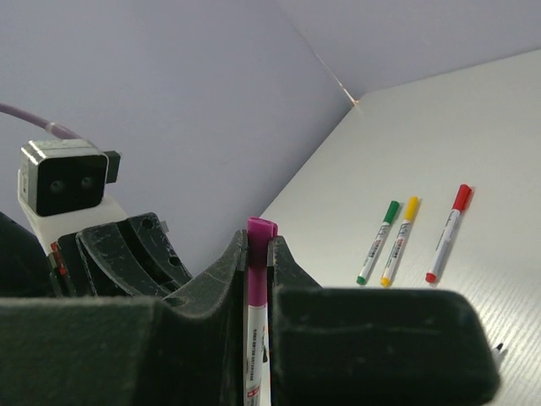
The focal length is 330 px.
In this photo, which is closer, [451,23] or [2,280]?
[2,280]

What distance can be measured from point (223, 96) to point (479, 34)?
528 millimetres

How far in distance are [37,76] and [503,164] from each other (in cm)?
79.7

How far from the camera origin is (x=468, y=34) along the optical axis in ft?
1.878

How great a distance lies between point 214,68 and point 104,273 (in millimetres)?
683

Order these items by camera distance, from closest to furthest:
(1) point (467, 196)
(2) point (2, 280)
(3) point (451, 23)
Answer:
(2) point (2, 280), (1) point (467, 196), (3) point (451, 23)

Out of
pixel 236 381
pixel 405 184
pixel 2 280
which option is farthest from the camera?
pixel 405 184

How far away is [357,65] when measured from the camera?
0.823 m

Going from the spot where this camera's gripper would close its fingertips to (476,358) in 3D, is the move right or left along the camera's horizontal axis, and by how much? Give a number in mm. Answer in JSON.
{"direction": "right", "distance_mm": 21}

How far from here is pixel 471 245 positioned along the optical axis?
363 millimetres

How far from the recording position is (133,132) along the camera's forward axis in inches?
28.25

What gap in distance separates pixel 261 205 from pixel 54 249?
0.678m

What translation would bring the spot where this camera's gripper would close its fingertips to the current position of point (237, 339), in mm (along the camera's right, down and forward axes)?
(-8, 22, -56)

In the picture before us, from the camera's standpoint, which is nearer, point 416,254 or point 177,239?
point 416,254

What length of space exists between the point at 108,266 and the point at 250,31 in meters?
0.758

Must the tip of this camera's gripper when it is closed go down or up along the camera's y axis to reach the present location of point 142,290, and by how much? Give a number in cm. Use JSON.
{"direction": "down", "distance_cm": 3.4}

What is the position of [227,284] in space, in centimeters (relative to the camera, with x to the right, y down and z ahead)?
(-1.3, 2.2, 8.6)

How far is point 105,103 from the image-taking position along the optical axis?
68.7 centimetres

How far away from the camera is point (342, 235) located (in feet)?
1.762

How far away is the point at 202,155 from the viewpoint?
787mm

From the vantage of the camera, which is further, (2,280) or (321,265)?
(321,265)

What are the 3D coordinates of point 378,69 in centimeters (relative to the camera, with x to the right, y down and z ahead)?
(24.1, -31.1, 78.7)

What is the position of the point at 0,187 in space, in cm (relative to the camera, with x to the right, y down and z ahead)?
(-51.5, -2.5, 61.2)

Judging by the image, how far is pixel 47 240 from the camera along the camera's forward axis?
0.198 meters

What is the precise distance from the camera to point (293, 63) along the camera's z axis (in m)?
0.858

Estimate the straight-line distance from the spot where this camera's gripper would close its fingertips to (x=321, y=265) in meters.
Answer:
0.388

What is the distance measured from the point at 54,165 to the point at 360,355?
0.700ft
